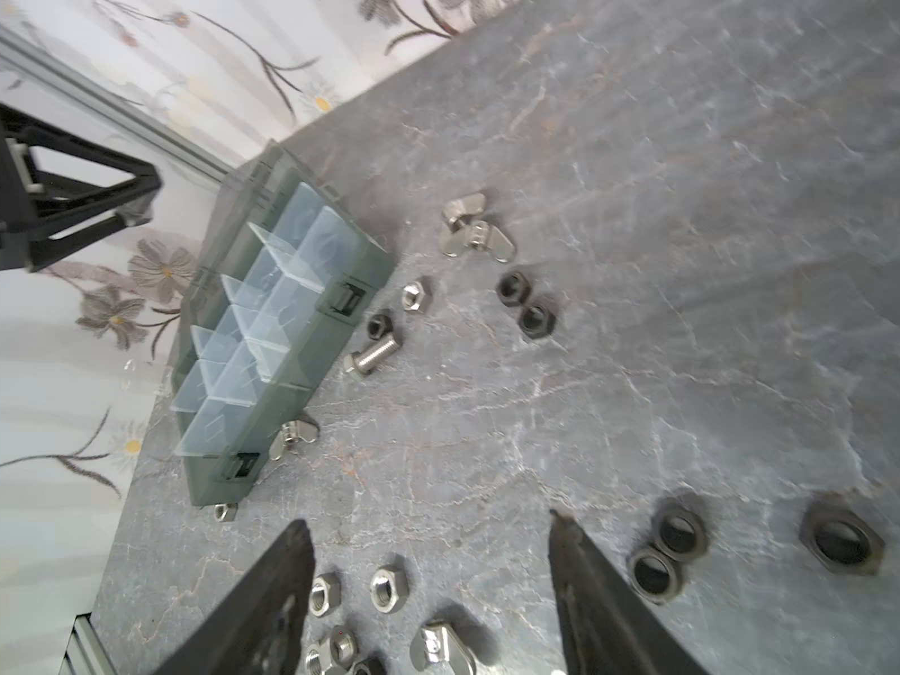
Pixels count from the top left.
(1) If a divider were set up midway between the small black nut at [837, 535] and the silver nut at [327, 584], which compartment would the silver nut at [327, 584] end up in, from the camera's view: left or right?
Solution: left
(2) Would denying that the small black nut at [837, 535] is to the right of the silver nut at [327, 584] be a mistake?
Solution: yes
